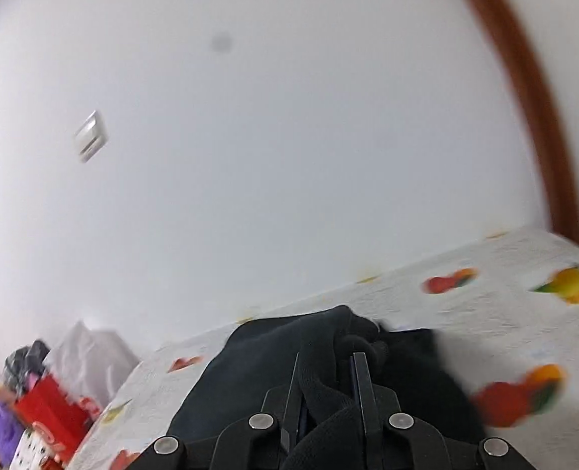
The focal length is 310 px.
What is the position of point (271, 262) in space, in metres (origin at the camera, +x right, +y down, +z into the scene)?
(-0.033, 0.049, 0.557)

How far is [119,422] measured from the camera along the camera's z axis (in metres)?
0.410

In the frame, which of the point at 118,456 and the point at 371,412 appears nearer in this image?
the point at 371,412

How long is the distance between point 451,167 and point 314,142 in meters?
0.229

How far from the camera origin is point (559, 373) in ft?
0.528

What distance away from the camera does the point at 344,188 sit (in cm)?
50.1

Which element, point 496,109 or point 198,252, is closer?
point 496,109

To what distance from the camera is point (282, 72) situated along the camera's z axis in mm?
472

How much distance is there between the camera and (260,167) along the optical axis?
519mm

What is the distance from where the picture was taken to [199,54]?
48.6 cm

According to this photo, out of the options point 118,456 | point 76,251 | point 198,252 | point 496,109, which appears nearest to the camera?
point 118,456

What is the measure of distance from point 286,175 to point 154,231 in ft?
0.956

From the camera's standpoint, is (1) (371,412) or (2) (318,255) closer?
(1) (371,412)

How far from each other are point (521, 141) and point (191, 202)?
60.3 centimetres

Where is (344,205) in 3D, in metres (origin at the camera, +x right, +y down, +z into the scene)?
(0.090, -0.049, 0.508)

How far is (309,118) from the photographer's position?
484 millimetres

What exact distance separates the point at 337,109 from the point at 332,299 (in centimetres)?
31.5

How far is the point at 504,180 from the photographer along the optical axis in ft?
1.429

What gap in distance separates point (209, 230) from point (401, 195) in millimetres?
345

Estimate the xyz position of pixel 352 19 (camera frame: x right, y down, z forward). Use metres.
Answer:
(0.089, -0.372, 0.426)

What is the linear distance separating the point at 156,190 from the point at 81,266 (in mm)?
325

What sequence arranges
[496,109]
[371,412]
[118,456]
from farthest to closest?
[496,109]
[118,456]
[371,412]

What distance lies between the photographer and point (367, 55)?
43.9cm
